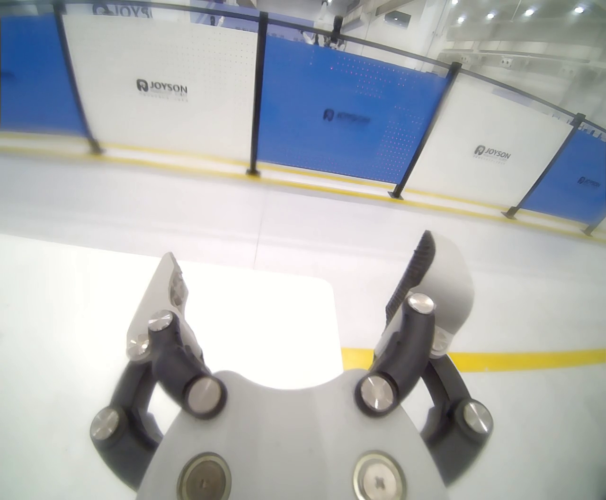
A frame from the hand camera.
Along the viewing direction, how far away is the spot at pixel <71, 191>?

60.1 in

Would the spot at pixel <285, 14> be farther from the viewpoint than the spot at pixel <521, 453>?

yes

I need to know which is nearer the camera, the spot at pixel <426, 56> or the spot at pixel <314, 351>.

the spot at pixel <314, 351>

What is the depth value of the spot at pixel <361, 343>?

42.7 in

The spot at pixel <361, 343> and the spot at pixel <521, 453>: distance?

32.4 in

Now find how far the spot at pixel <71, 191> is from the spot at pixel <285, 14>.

76.7 in

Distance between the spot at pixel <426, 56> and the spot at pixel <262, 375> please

92.6 in

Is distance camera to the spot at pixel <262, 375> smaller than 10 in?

no

